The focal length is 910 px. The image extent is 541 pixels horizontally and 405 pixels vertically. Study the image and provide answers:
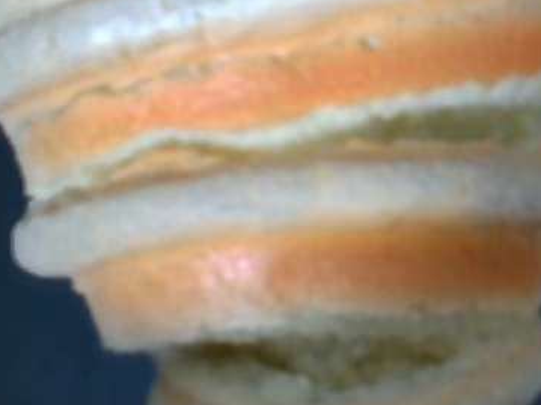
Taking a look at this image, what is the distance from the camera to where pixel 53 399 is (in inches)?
10.26

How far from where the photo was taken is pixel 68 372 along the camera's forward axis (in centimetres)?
25.9

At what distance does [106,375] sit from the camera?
258mm

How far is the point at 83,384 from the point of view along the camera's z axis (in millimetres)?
259

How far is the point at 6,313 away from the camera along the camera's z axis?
258mm
